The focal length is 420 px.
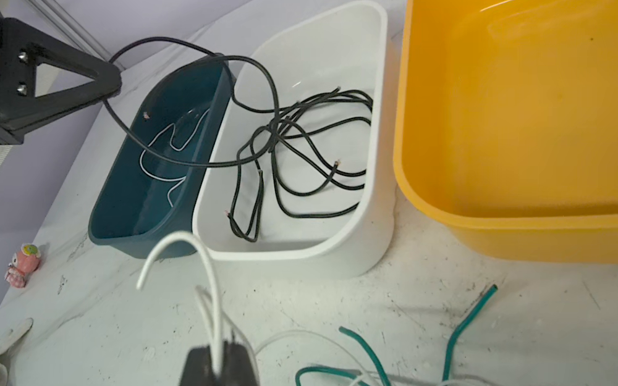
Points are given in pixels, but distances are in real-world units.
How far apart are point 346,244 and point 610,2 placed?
0.253 meters

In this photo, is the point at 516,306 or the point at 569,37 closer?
the point at 516,306

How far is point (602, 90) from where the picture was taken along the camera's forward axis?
312mm

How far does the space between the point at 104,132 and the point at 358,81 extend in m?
0.535

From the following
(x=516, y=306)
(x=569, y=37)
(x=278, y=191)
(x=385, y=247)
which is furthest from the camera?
(x=278, y=191)

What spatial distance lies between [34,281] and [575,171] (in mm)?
665

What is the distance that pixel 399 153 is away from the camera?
28.2cm

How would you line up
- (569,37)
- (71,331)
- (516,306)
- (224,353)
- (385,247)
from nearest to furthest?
(224,353) → (516,306) → (385,247) → (569,37) → (71,331)

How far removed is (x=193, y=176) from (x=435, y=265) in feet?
0.716

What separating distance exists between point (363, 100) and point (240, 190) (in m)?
0.143

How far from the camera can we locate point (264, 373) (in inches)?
13.08

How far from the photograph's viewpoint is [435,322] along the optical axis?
0.295 meters

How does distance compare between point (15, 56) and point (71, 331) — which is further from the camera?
point (71, 331)

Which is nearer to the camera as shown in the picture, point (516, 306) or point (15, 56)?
point (15, 56)

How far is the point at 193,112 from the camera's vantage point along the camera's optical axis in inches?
22.40

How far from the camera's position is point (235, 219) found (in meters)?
0.393

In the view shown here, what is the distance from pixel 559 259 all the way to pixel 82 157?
0.738 meters

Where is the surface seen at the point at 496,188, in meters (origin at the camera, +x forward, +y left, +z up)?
(0.313, -0.118, 0.006)

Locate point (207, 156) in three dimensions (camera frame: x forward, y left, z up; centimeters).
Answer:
(41.6, 10.5, 3.5)

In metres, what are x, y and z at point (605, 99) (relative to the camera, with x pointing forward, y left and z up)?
(0.308, -0.181, 0.059)

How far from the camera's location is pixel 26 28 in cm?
22.7

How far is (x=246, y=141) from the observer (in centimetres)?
42.5

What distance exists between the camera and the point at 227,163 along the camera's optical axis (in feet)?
1.285
